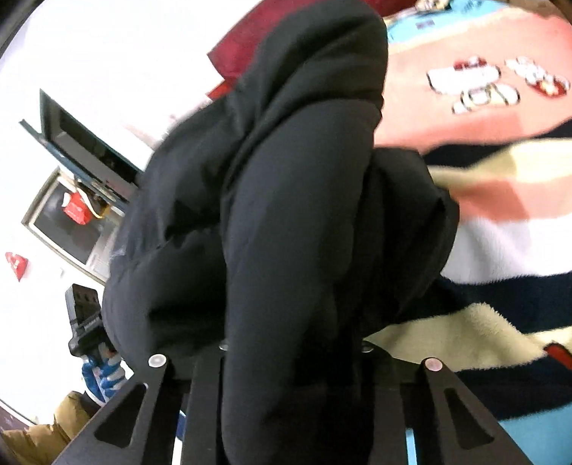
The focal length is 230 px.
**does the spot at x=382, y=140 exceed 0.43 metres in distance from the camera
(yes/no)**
no

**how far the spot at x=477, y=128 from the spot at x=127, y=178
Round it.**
2.59 metres

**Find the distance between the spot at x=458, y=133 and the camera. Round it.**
0.19 metres

